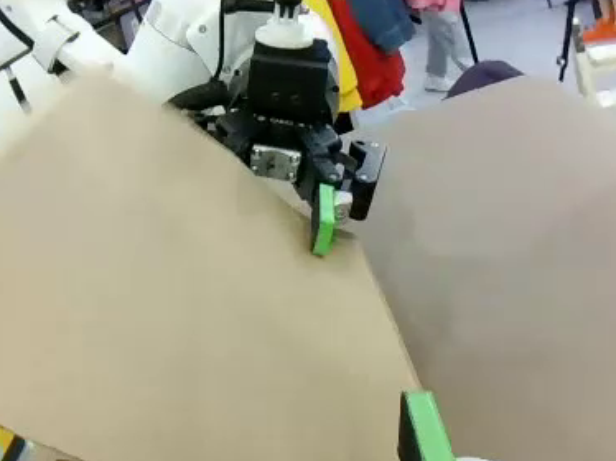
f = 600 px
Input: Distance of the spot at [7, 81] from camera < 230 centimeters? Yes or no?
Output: yes
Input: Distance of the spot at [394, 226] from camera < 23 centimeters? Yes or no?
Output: no
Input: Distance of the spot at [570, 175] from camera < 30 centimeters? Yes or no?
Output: no
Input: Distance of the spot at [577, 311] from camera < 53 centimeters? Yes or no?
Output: yes
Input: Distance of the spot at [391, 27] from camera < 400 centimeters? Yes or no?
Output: yes
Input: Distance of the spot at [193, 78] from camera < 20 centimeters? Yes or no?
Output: no
